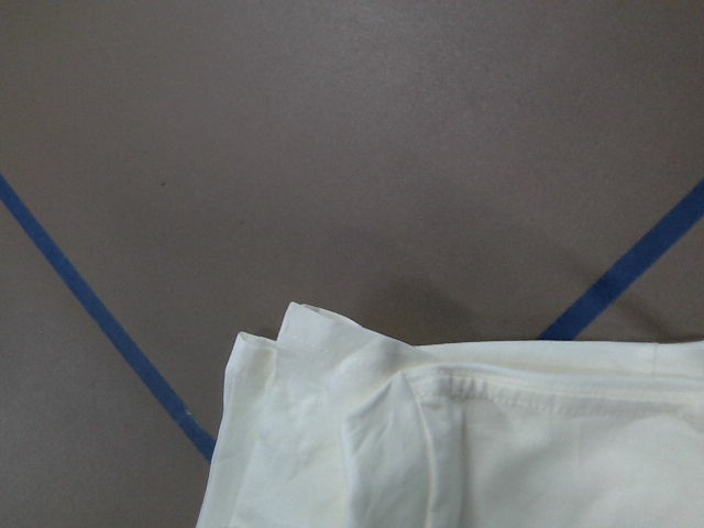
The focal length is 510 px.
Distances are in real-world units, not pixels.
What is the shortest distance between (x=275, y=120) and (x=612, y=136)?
150 mm

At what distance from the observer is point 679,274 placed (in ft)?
0.633

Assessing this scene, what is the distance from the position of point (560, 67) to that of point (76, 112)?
0.253 meters

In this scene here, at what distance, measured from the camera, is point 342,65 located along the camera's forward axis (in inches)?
9.46

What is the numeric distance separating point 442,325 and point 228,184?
0.126 meters

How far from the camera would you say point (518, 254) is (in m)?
0.211

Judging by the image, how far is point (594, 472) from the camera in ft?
0.631

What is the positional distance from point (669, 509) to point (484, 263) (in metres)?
0.113

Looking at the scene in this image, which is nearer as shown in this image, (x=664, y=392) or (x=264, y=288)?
(x=664, y=392)

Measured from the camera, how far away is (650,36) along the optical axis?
0.203 metres

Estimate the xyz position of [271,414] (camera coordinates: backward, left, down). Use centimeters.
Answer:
(-23.2, 3.7, 6.9)

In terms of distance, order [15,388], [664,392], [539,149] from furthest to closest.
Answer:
[15,388] > [539,149] > [664,392]

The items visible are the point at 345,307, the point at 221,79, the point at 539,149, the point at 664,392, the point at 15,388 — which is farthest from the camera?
the point at 15,388

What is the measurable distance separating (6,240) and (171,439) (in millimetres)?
155

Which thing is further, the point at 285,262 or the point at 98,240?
the point at 98,240

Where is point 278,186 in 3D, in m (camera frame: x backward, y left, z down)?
(-0.246, 0.036, -0.037)

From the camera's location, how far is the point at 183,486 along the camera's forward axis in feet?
0.818

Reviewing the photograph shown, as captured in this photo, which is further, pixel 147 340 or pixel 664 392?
pixel 147 340

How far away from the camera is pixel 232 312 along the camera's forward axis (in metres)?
0.248

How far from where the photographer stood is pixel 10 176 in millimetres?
296

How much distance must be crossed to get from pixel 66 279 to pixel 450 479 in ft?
0.735

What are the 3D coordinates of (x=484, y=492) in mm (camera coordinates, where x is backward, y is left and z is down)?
(-204, -53, 92)

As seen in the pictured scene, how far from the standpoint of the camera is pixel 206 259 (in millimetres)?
255
